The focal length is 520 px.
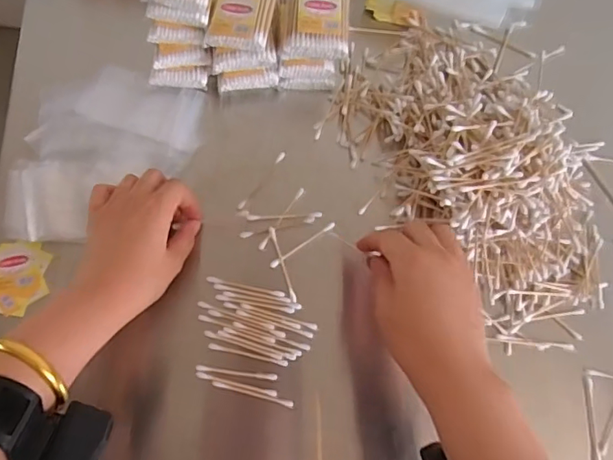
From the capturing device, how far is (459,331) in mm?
354

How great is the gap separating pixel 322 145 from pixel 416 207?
4.28 inches

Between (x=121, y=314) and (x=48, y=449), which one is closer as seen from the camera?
(x=48, y=449)

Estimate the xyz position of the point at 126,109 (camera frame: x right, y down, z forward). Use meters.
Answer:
(-0.180, -0.119, 0.497)

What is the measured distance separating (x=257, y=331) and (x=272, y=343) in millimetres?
17

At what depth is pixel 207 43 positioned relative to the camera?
0.447 m

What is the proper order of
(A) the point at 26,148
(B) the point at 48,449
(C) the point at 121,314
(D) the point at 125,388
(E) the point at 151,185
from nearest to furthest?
(B) the point at 48,449 < (C) the point at 121,314 < (E) the point at 151,185 < (A) the point at 26,148 < (D) the point at 125,388

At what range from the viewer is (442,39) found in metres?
0.548

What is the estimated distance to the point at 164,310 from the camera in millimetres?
562

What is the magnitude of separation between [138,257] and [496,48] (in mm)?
428

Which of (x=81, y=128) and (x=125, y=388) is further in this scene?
(x=125, y=388)

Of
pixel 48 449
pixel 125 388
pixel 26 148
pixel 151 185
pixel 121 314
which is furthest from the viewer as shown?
pixel 125 388

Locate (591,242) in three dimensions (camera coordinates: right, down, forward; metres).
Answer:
(0.267, 0.010, 0.517)

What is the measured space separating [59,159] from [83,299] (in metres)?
0.178

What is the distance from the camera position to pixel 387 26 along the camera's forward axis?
0.551 metres

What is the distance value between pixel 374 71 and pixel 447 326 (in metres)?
0.290

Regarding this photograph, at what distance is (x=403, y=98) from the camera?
496 mm

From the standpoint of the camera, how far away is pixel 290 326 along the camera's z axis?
1.554 feet

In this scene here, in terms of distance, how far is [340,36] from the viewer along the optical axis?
0.449 m

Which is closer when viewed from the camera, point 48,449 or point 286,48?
point 48,449

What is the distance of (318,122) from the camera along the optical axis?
51.7cm

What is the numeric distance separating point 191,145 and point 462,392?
1.031ft

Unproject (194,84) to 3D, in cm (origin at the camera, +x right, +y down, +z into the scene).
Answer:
(-10.9, -14.0, 48.6)
